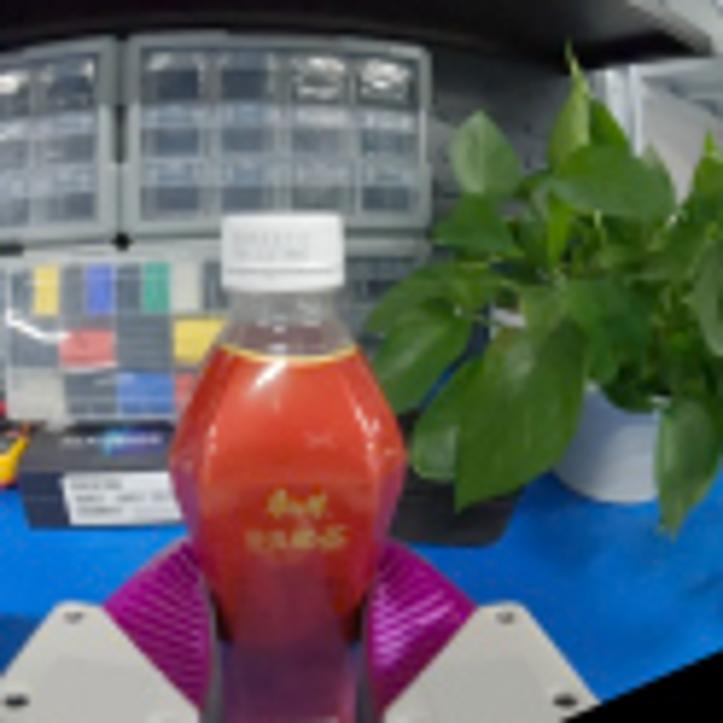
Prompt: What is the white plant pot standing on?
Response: A blue surface

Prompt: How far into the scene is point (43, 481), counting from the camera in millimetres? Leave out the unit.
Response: 303

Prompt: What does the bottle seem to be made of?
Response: It seems to be made of clear plastic.

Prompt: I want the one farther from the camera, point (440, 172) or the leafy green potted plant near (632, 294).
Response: point (440, 172)

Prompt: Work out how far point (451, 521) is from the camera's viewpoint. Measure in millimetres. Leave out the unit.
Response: 336

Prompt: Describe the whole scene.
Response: A bottle of reddish-orange drink stands between two gripper fingers with ribbed purple pads, in front of a blue surface. Behind it are a leafy plant in a white pot, a dark box with a white label, and a panel of coloured squares. Grey storage cases with clear compartments are at the back.

